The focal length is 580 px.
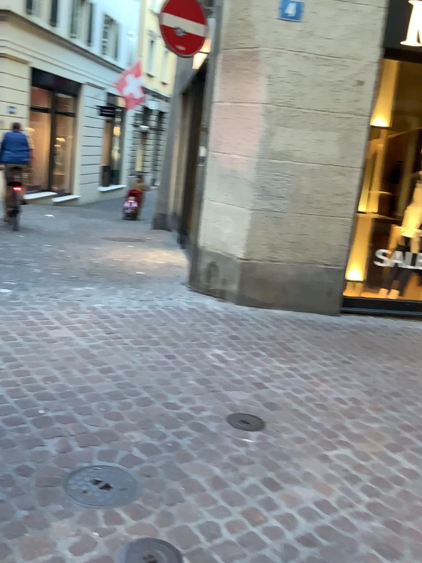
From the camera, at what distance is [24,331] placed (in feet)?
12.0

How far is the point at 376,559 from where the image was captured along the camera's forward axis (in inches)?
81.0

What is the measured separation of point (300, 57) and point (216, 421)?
10.4 feet

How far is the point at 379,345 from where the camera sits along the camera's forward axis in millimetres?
4596

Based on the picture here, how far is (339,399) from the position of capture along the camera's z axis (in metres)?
3.42

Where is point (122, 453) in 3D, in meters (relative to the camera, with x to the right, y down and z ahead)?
(-0.37, 0.72, 2.46)

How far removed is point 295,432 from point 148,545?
1.17 metres

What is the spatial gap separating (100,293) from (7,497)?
109 inches

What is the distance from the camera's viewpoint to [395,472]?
2693mm

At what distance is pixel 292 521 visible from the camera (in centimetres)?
220

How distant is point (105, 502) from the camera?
2131 mm

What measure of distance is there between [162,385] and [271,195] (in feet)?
7.62

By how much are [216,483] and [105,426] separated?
23.6 inches

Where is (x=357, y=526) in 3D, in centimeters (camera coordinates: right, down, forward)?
(56, 93, 224)

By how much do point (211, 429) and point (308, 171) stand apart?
272 centimetres

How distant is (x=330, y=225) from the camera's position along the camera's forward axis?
491cm

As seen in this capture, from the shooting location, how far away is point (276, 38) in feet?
15.5

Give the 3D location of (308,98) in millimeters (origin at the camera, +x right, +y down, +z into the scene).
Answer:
(811, -1514, 4686)
